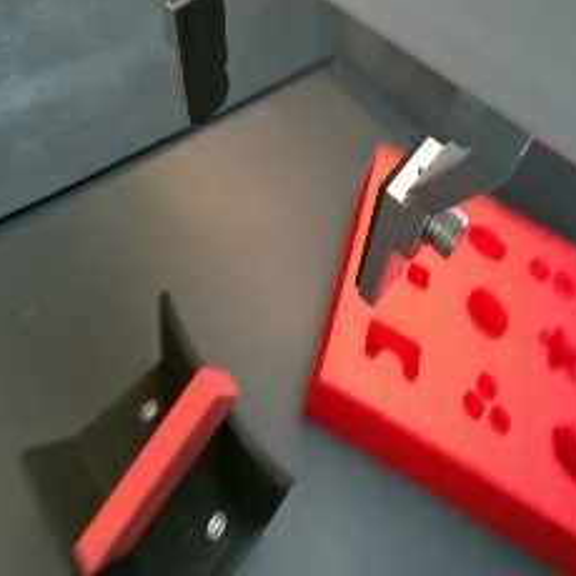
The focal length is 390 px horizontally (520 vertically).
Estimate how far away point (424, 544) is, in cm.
28.3
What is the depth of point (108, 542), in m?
0.20
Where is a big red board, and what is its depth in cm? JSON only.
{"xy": [469, 376], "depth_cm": 29.9}
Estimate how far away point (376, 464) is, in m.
0.30
